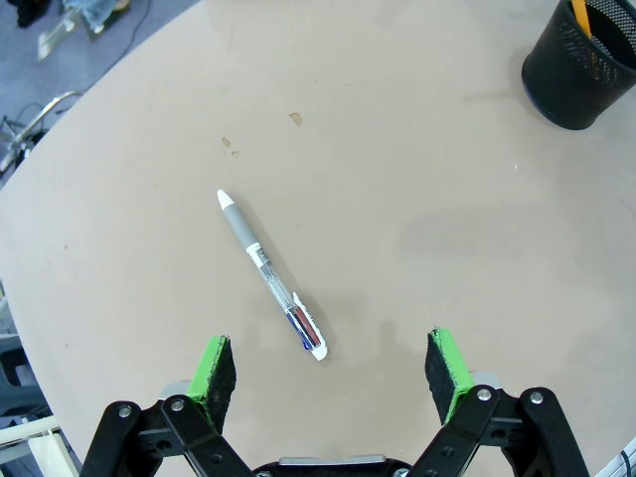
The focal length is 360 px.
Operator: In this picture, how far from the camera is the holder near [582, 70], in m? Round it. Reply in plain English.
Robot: The depth of the holder near [582, 70] is 0.17 m.
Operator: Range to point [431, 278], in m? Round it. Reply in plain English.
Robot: Point [431, 278] is at a depth of 0.24 m.
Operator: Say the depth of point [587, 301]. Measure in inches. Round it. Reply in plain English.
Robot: The distance from the camera to point [587, 301] is 8 in.
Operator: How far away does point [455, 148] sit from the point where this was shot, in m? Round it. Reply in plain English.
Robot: Point [455, 148] has a depth from the camera of 0.24 m.
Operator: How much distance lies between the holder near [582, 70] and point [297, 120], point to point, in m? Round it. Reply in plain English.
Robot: A straight line from the holder near [582, 70] to point [297, 120] would be 0.21 m long.
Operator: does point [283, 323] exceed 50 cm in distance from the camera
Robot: no
